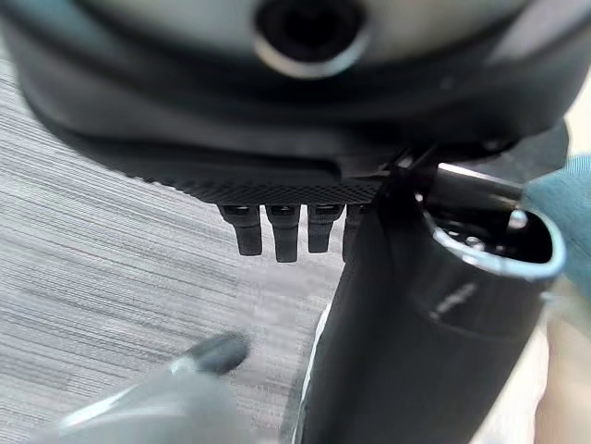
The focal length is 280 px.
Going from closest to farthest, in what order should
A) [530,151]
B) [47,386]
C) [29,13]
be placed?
[29,13] → [530,151] → [47,386]

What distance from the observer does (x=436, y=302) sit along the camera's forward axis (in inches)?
2.31

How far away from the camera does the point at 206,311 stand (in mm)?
544

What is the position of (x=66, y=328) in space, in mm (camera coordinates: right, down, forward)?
(-423, 169, 486)

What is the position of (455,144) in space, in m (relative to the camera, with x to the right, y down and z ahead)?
(0.031, -0.019, 0.059)

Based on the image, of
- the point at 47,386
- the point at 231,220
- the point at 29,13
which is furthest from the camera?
the point at 47,386

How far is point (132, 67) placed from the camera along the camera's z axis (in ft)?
0.155

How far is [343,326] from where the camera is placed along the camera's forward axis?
0.080m

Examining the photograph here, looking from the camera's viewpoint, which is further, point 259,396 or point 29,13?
point 259,396

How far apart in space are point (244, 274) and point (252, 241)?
44.1 centimetres

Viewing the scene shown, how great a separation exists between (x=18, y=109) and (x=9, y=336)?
0.457 metres

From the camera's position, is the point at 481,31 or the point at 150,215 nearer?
the point at 481,31

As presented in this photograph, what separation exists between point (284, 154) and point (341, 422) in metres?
0.081

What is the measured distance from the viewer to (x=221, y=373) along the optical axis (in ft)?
1.708

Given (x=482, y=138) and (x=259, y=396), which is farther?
(x=259, y=396)

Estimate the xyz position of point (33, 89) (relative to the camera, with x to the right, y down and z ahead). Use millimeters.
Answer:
(-52, -27, 52)

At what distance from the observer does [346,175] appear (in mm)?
71

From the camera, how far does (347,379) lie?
8.0 centimetres

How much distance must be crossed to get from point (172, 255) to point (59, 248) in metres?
0.195

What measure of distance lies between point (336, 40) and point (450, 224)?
4.4 cm

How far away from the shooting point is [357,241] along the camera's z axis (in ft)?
0.255

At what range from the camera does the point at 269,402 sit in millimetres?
526
